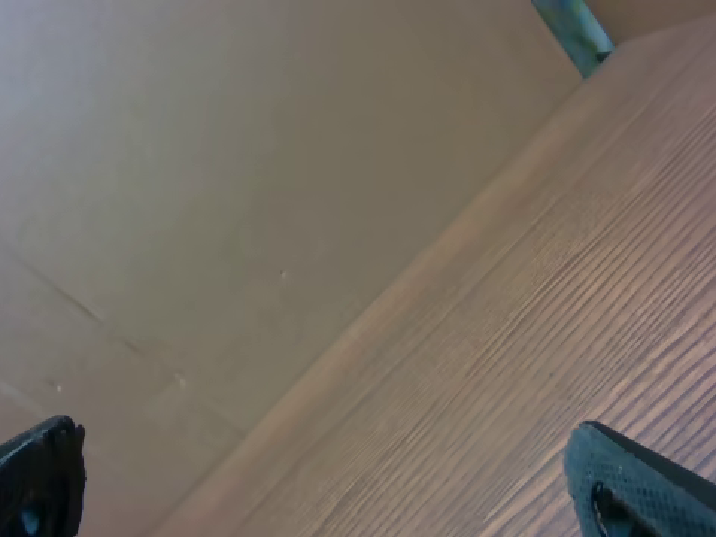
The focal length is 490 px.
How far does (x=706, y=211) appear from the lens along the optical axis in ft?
1.107

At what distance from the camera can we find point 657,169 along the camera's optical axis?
40.6cm

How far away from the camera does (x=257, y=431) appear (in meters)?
0.621

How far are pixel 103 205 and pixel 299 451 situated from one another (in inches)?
14.05

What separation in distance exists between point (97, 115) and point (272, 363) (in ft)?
1.187

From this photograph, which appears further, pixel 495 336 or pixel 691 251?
pixel 495 336

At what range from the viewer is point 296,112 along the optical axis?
1.894 ft

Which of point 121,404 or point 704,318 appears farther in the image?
point 121,404

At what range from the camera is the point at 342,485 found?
0.416 m

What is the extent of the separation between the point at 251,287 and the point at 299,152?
177mm

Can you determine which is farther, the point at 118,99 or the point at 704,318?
the point at 118,99

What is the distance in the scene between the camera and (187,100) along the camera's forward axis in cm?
54.6

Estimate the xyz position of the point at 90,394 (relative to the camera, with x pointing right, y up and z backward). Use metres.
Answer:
(-0.336, -0.158, -0.590)

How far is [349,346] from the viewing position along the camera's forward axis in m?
0.596

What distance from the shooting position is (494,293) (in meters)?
0.453

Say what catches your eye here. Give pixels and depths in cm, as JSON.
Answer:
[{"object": "green strip", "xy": [570, 29], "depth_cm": 63.4}]

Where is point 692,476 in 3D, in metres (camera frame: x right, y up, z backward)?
(0.049, -0.031, -0.073)

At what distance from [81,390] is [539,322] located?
0.538 m
